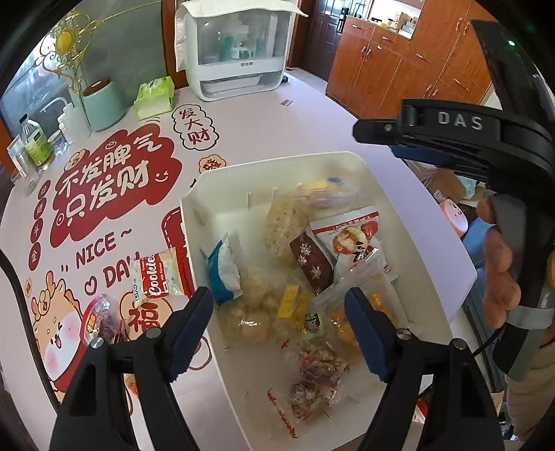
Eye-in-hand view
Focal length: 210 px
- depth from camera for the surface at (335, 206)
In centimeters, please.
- The surface at (335, 206) sits about 25.1 cm away.
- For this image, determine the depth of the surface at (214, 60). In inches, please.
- It's 13.9 in away.
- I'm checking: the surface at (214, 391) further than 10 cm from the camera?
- Yes.
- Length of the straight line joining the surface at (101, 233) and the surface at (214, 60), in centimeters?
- I get 43.3 cm.
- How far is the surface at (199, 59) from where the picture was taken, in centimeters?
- Maybe 33.3 cm.
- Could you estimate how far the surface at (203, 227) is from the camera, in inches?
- It's 10.9 in away.
